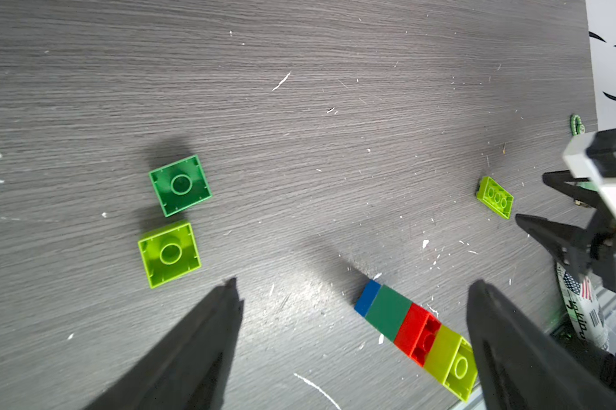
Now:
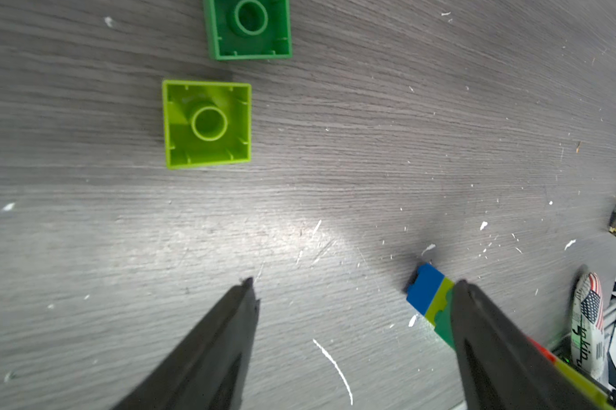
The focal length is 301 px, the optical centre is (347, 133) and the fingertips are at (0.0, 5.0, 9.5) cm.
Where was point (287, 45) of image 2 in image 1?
[208, 190]
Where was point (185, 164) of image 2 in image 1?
[161, 282]
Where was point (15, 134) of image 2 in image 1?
[67, 295]
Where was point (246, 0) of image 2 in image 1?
[176, 177]
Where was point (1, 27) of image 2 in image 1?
[51, 241]
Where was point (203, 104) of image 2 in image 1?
[165, 243]
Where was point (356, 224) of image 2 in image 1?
[304, 278]
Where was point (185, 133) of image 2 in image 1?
[158, 263]
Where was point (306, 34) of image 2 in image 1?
[227, 170]
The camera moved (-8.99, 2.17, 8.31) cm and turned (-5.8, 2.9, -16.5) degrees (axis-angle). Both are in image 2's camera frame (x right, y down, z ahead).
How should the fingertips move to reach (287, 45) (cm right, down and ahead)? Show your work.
Same point in image 1: (208, 190)
Lens distortion: small
Corrected for the turn = (208, 190) rotated by (5.8, -2.9, 16.5) degrees = (184, 116)
Disparity in x = 184 - 287 = -103 px
Pixels from centre = 184 - 347 = -163 px
Depth = (focal length * move right - pixels from centre * move ahead) / disparity = (301 * (-8.99) - (-163) * 8.31) / (-103) = (-2705.99 - (-1354.53)) / (-103) = -1351.46 / (-103) = 13.1 cm
Right of the camera ~ -2.6 cm
Down from the camera ~ -3.6 cm
From the fingertips = (right, down, depth) - fingertips = (-2.6, -3.6, 13.1) - (0.0, 5.0, 9.5) = (-2.6, -8.6, 3.6) cm
Between the fingers? no
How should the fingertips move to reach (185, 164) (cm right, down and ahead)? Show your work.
Same point in image 1: (161, 282)
Lens distortion: small
Corrected for the turn = (161, 282) rotated by (5.8, -2.9, 16.5) degrees = (116, 191)
Disparity in x = 116 - 185 = -69 px
Pixels from centre = 116 - 347 = -231 px
Depth = (focal length * move right - pixels from centre * move ahead) / disparity = (301 * (-8.99) - (-231) * 8.31) / (-69) = (-2705.99 - (-1919.61)) / (-69) = -786.38 / (-69) = 11.4 cm
Right of the camera = (x - centre x) * depth / focal length = (185 - 347) * 11.4 / 301 = -6.1 cm
Down from the camera = (y - centre y) * depth / focal length = (164 - 133) * 11.4 / 301 = 1.2 cm
From the fingertips = (right, down, depth) - fingertips = (-6.1, 1.2, 11.4) - (0.0, 5.0, 9.5) = (-6.1, -3.8, 1.9) cm
Between the fingers? no
